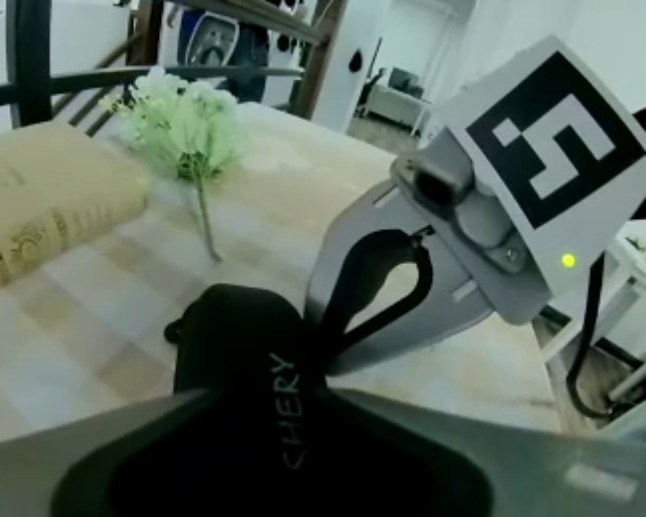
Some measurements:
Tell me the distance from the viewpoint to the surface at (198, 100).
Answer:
roughly 316 millimetres
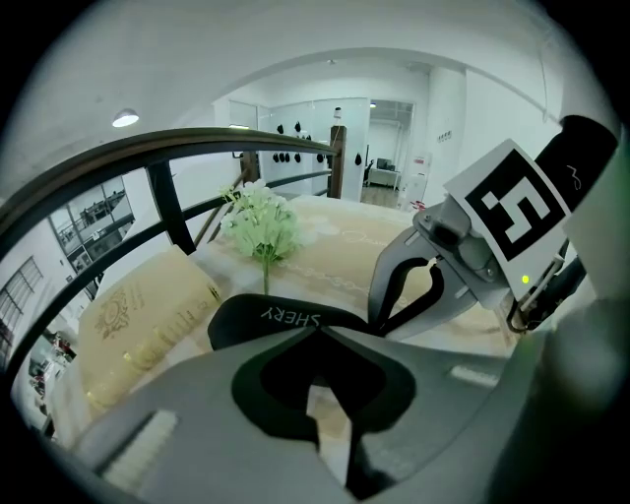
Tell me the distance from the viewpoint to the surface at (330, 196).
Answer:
roughly 1480 millimetres
